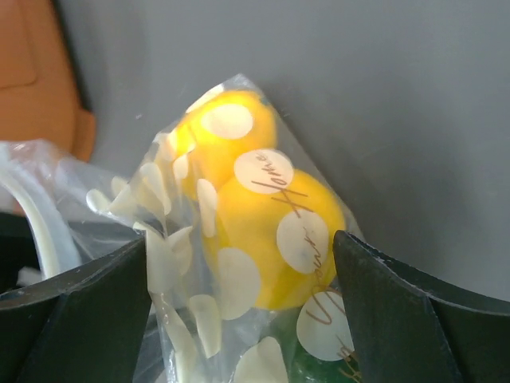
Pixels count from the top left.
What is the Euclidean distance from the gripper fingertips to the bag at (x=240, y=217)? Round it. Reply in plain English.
The gap is 0.01 metres.
